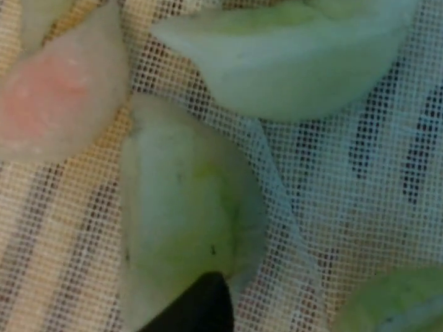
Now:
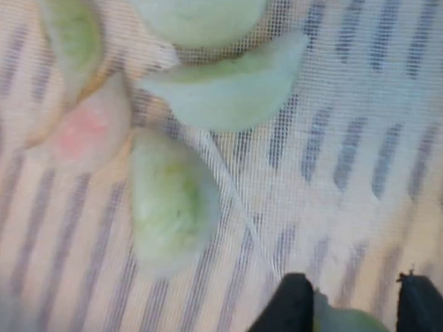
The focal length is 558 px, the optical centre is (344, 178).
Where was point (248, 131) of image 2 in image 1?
[319, 118]
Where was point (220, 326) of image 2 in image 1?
out of view
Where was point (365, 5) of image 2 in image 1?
out of view
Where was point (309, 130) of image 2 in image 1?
[414, 122]
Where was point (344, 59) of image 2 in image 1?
out of view
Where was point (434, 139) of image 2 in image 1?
out of view
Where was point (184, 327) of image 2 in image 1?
out of view
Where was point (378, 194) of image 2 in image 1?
out of view
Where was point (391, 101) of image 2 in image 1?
out of view
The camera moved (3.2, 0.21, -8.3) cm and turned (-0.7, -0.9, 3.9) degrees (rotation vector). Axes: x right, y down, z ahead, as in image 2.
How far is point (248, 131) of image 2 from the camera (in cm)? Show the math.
In image 1: (319, 118)
Lens distortion: small
With the camera's turn undone = (319, 118) rotated by (0.7, 0.9, -3.9) degrees = (323, 113)
Shift in x = 323 − 248 = 75 px
Pixels from centre = 323 − 344 = -21 px
Depth = (focal length × move right − pixels from centre × move ahead) / shift = (558 × 3.2 − (-21) × (-8.3)) / 75 = (1785.6 − 174.3) / 75 = 1611.3 / 75 = 21.5 cm
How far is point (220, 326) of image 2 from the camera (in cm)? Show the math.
In image 1: out of view, so can't triangulate
Depth by eye ≈ 21.5 cm
